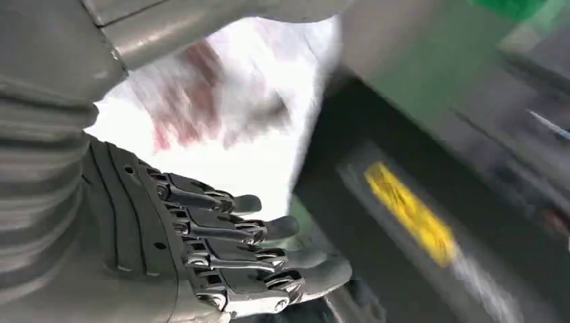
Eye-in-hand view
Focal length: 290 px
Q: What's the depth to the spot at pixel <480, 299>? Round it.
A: 23 cm
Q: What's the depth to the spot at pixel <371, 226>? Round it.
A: 27 cm
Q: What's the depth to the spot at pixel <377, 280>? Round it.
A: 25 cm
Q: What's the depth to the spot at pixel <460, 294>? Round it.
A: 23 cm
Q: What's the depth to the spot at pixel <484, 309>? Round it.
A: 22 cm
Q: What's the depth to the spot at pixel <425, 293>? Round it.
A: 24 cm
